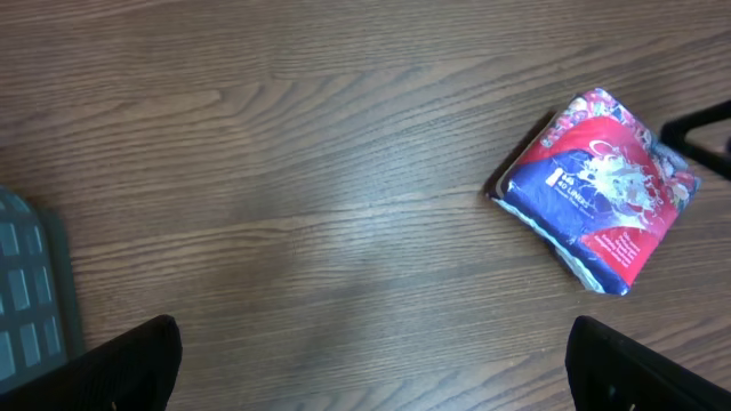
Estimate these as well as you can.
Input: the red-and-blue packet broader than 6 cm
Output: yes
